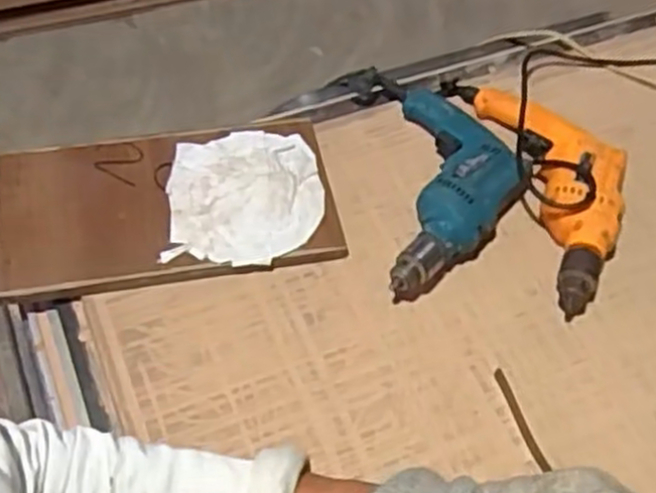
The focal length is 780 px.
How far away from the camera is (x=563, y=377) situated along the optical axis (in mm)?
835

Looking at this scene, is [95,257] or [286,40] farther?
[286,40]

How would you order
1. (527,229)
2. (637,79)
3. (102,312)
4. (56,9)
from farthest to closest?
(56,9)
(637,79)
(527,229)
(102,312)

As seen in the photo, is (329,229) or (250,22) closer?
(329,229)

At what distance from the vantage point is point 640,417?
2.685 ft

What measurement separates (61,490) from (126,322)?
0.416 metres

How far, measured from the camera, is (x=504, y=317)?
87.0 centimetres

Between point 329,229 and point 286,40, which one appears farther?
point 286,40

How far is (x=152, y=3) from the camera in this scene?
80.04 inches

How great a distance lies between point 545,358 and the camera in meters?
0.845

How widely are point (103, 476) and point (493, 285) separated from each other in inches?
22.65

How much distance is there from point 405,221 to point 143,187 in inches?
12.04

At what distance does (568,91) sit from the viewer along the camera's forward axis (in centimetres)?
105.0

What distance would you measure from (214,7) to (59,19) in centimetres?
40.8

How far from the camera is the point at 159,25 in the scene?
81.92 inches

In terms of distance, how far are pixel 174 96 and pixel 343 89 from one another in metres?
1.024

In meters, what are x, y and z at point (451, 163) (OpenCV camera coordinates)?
(0.143, -0.096, 0.908)

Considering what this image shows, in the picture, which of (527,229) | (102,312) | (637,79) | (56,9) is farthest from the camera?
(56,9)

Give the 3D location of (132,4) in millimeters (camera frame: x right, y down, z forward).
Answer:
(-496, -614, 1940)

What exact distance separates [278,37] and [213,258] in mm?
1275

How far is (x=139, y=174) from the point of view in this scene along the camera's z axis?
2.943 feet

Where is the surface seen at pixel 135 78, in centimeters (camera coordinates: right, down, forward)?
(-49.4, -43.2, 197.0)

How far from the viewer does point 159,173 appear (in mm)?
903
